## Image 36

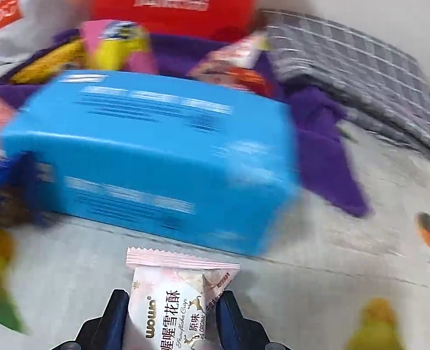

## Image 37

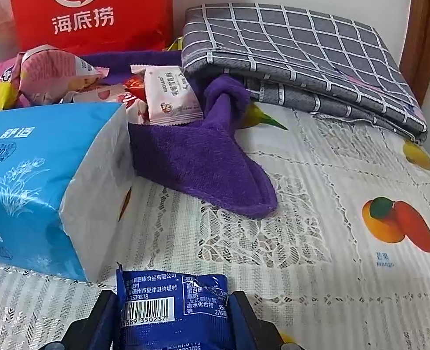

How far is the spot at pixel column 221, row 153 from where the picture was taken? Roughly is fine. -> 164 mm.
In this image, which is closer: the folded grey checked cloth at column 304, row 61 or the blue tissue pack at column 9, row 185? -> The blue tissue pack.
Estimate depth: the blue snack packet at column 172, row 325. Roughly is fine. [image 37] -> 91 mm.
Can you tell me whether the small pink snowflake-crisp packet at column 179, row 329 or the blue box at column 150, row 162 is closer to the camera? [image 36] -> The small pink snowflake-crisp packet.
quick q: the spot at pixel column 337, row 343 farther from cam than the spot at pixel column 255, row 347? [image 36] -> Yes.
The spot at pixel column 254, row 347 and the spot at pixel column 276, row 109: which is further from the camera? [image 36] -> The spot at pixel column 276, row 109.
